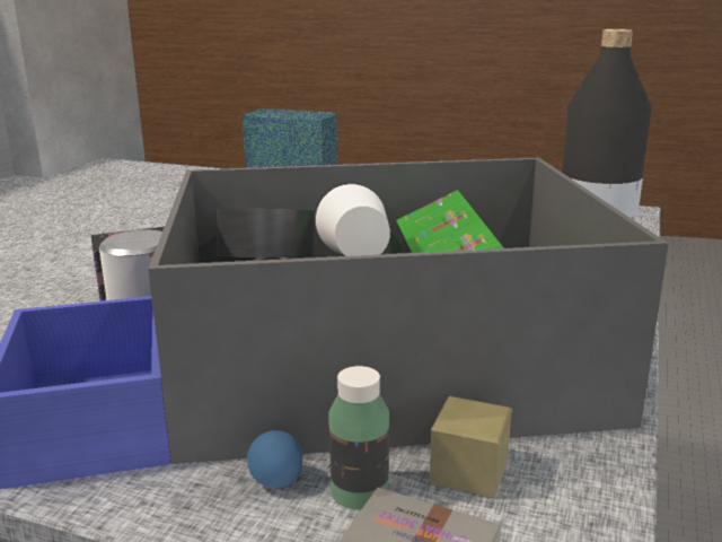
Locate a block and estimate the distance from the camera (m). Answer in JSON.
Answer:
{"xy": [469, 446], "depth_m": 0.559}

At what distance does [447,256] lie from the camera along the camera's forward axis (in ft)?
1.886

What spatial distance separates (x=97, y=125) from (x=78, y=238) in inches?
22.01

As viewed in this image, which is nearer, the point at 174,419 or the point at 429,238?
the point at 174,419

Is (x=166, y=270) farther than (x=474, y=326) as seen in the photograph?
No

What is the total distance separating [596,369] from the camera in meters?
0.628

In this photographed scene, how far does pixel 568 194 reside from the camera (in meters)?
0.776

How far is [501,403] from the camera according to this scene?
0.629 m

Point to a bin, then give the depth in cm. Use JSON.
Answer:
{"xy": [80, 412], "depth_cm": 57.7}

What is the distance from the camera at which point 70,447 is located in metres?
0.585

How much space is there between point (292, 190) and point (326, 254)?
0.283 feet

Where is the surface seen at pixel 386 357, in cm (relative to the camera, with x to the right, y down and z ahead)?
(2.0, 6.9, 60.0)

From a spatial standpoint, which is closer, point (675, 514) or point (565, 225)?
point (565, 225)

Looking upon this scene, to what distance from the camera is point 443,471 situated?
1.889 ft

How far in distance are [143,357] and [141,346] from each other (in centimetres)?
1.3

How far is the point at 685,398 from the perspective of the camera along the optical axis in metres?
2.285

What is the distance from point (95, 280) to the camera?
0.981 metres

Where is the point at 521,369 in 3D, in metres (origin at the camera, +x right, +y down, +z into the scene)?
(0.132, 0.081, 0.620)

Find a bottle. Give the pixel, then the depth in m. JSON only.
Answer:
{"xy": [358, 438], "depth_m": 0.536}

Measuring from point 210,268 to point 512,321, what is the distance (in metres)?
0.240
